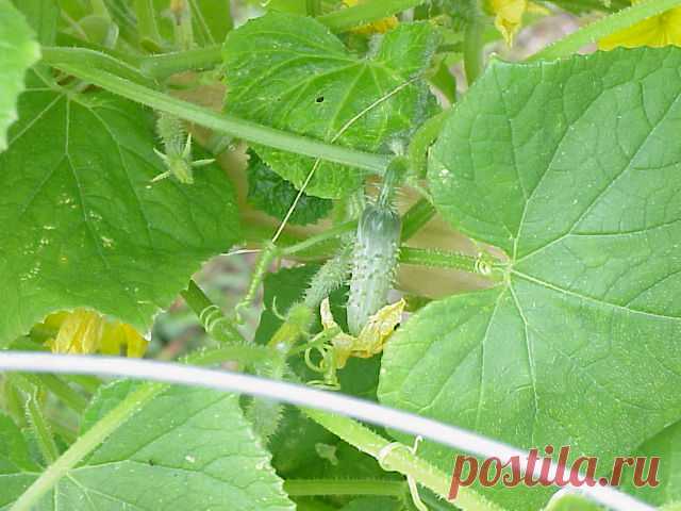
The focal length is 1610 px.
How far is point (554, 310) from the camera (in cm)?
60.3
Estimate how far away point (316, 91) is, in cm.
66.3
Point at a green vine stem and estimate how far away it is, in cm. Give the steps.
Pixel: (223, 120)
Edges: (45, 60), (383, 171)
Span in pixels = √((383 − 45)² + (171 − 60)²) = 356 px
Actual span ≈ 14.1 cm
Depth = focal length × actual span ÷ span in pixels = 1610 × 14.1 ÷ 356 = 63.8 cm
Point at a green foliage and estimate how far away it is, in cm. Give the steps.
Pixel: (328, 92)
Edges: (226, 77), (432, 106)
Span in pixels = √((432 − 226)² + (106 − 77)²) = 208 px
Actual span ≈ 8.5 cm
Depth = focal length × actual span ÷ span in pixels = 1610 × 8.5 ÷ 208 = 65.8 cm
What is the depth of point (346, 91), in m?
0.663
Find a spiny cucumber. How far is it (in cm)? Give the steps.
Pixel: (375, 253)
Edges: (358, 334), (396, 160)
Span in pixels = √((396 − 358)² + (334 − 160)²) = 178 px
Actual span ≈ 6.9 cm
Depth = focal length × actual span ÷ span in pixels = 1610 × 6.9 ÷ 178 = 62.4 cm
